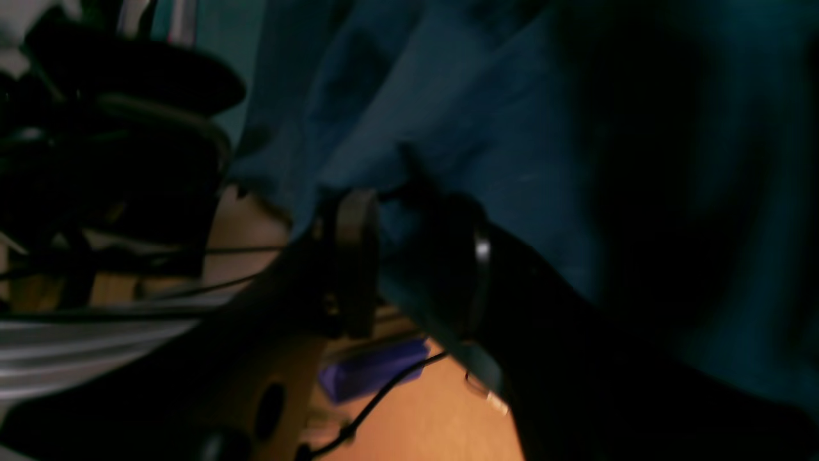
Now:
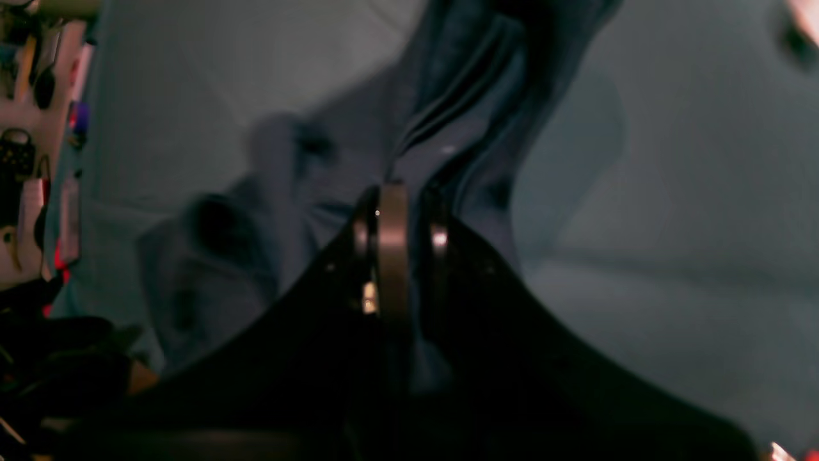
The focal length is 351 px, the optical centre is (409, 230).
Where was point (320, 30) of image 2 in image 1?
out of view
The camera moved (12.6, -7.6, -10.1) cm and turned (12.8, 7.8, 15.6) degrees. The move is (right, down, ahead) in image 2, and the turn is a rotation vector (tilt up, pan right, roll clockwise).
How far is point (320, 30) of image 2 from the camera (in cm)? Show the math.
Match in image 1: out of view, so can't triangulate
Estimated depth ≈ 21.9 cm
